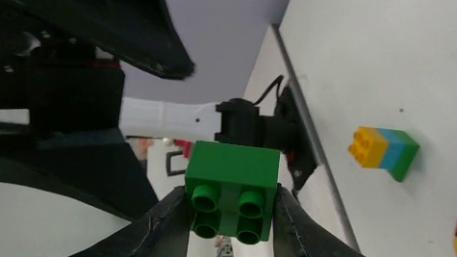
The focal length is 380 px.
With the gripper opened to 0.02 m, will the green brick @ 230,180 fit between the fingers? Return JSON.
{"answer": false}
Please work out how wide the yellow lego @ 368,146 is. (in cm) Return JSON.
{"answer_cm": 3.4}
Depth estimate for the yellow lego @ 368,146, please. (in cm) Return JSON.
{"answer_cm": 37.6}
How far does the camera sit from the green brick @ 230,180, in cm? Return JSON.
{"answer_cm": 12.6}
